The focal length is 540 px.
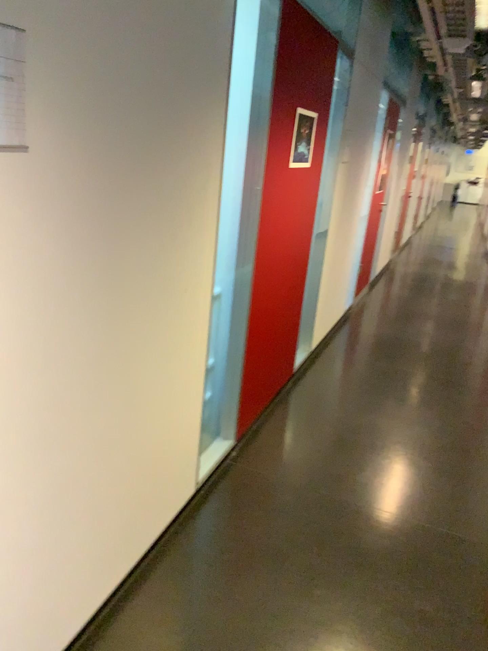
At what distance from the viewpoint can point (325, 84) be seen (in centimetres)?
274

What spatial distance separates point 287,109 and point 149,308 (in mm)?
1423

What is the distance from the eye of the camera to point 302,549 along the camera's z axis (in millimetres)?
2213

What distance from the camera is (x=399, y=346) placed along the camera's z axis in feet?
15.5

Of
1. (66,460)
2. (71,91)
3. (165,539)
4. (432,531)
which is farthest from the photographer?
(432,531)

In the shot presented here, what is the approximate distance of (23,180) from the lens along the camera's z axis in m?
1.08

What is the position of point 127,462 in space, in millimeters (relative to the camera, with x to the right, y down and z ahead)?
(-374, 466, 1745)

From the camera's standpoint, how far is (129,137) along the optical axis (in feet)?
4.61

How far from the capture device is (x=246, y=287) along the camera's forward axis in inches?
103

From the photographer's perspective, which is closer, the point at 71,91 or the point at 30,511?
the point at 71,91

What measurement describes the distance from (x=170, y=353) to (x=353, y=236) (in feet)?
9.00

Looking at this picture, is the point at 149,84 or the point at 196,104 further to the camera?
the point at 196,104

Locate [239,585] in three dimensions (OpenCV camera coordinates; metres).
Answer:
(-0.02, 0.99, 2.00)

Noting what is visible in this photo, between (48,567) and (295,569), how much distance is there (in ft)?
3.40

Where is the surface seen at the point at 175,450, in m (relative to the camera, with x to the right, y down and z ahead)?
(-0.27, 0.52, 2.12)

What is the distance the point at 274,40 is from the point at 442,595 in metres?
2.34

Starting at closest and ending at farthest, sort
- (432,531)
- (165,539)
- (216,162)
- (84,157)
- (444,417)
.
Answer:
(84,157) < (216,162) < (165,539) < (432,531) < (444,417)

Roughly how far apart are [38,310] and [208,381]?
61.0 inches

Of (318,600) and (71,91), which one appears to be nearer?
(71,91)

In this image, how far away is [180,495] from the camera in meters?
2.25

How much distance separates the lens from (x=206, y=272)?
1.96 m

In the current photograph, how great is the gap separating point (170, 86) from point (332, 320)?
3.40m

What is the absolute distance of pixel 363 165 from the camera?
400 cm
